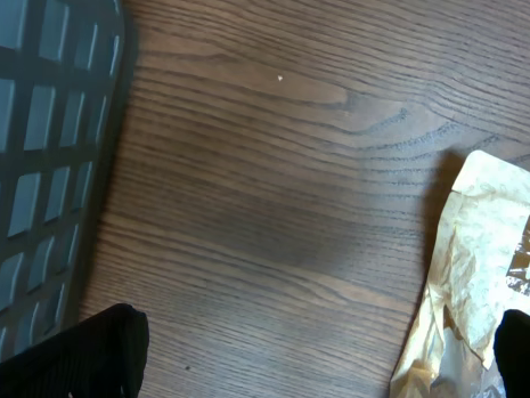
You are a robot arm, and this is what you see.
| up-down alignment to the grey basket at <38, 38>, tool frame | up: 6.5 centimetres |
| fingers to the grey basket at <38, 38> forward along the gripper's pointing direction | 7.4 centimetres |
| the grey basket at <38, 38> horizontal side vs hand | left |
